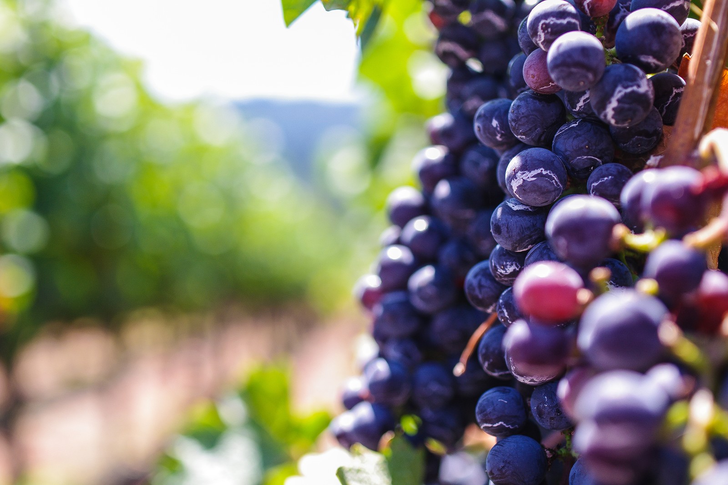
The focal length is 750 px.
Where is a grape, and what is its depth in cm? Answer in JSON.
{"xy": [619, 326], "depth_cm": 12.7}
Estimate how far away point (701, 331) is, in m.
0.128
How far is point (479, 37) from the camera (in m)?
0.135
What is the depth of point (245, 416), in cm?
14.2
